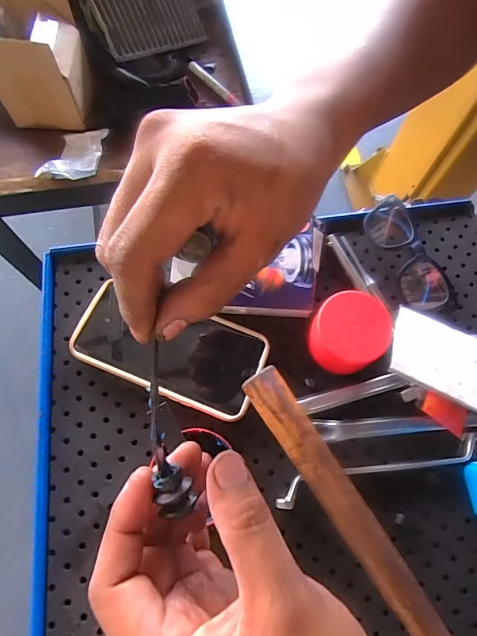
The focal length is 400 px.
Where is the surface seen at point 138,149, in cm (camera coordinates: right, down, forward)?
(-3.9, -6.7, 15.6)

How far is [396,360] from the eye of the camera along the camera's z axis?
35.8 cm

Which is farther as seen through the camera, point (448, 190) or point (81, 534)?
point (448, 190)

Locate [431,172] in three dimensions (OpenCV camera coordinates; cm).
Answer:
(56.0, -42.3, 110.1)

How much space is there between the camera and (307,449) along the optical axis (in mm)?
315

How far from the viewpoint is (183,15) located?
67.3 centimetres

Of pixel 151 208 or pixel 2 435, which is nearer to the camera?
pixel 151 208

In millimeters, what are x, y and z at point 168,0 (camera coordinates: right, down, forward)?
(-120, -547, 655)

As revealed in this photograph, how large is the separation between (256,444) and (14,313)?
1.631 m

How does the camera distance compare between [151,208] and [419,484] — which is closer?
[151,208]

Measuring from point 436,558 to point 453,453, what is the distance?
82 millimetres

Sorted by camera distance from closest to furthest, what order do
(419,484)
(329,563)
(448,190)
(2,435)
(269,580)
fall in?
(269,580) → (329,563) → (419,484) → (448,190) → (2,435)

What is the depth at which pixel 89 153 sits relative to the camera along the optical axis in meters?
0.594

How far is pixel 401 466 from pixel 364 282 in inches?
6.66

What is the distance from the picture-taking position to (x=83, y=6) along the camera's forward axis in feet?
2.011

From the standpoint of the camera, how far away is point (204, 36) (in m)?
0.700

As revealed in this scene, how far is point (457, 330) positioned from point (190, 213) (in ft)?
1.107

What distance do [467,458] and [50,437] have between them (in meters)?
0.352

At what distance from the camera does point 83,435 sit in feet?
1.160

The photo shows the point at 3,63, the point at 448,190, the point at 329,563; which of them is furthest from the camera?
the point at 448,190

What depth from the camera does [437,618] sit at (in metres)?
0.294

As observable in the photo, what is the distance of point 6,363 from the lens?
5.309ft

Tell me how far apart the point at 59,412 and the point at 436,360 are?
13.28 inches
